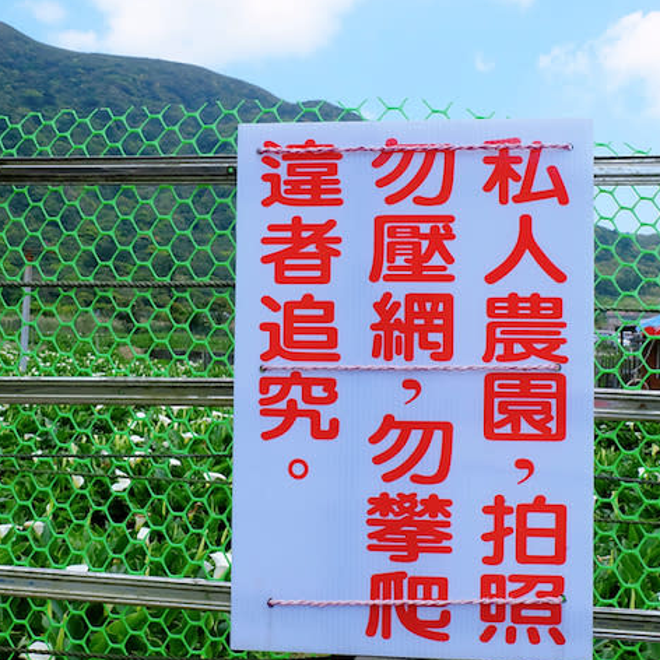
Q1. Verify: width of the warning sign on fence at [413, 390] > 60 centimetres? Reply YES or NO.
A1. NO

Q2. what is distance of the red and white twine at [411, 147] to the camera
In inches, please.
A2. Somewhere near 43.3 inches.

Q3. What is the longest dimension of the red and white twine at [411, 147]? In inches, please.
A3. Around 14.2 inches long.

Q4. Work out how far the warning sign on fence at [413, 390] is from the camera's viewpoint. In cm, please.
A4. Estimated at 107.6 centimetres.

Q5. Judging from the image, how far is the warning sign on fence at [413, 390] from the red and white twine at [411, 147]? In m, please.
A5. The distance is about 0.280 metres.

